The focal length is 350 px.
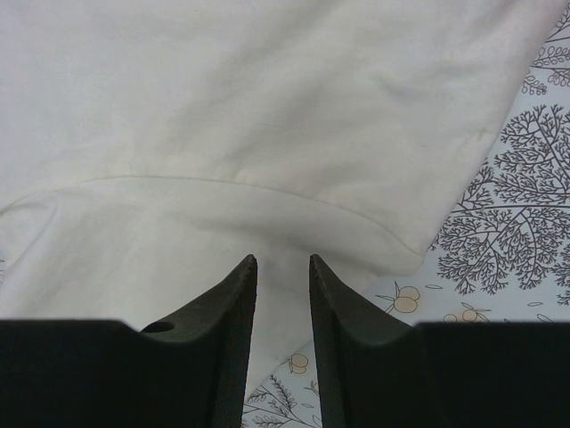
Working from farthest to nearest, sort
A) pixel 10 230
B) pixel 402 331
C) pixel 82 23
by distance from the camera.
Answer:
1. pixel 10 230
2. pixel 82 23
3. pixel 402 331

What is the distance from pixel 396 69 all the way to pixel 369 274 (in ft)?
0.299

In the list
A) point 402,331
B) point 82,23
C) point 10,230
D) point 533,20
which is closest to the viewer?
point 402,331

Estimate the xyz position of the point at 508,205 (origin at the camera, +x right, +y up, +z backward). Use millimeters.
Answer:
(95, 5, -147)

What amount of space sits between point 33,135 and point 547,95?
232mm

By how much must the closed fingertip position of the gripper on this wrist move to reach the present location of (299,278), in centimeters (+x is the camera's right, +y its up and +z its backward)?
(0.9, -1.1, -2.6)

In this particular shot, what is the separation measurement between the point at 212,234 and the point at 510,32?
150 millimetres

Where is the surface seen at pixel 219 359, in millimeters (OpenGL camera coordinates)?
(-13, -27, -67)

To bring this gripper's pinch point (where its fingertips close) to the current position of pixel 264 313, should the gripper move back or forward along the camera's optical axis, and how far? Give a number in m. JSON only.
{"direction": "forward", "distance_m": 0.035}

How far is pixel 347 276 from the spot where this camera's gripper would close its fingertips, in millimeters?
39

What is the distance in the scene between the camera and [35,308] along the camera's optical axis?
210 millimetres

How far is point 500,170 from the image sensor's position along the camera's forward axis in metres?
0.144

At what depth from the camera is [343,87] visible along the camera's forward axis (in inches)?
5.68

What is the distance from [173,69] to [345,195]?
94mm

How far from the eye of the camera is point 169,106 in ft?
0.520

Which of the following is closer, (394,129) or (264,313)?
(394,129)

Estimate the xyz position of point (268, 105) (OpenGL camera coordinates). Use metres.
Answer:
(-0.007, 0.049, -0.151)

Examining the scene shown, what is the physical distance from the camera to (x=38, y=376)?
31 millimetres

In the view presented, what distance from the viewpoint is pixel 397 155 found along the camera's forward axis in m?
0.149

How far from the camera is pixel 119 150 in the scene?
0.555ft

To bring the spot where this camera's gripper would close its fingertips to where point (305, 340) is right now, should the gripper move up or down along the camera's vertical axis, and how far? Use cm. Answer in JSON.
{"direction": "down", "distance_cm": 4.6}

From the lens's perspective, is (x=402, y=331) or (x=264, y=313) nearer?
(x=402, y=331)

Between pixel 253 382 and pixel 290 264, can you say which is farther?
pixel 253 382

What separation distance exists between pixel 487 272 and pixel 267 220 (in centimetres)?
10.4

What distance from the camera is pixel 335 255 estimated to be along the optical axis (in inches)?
6.61

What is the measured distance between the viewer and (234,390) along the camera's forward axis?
8.5 cm

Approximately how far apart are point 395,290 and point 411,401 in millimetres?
138
